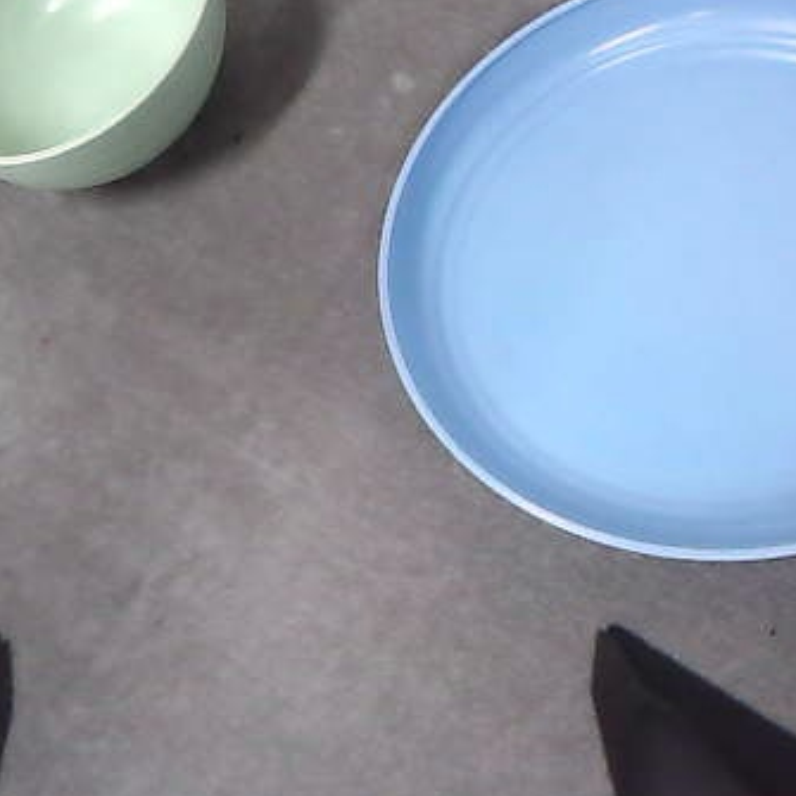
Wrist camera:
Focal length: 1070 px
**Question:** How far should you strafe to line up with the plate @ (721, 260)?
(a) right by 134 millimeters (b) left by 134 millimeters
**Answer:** a

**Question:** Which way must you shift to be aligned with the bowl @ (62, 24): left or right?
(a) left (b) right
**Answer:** a

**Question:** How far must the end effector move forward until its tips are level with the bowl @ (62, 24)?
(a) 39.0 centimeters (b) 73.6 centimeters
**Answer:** a

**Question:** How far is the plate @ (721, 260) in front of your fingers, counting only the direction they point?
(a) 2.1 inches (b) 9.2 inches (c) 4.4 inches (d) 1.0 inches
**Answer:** b

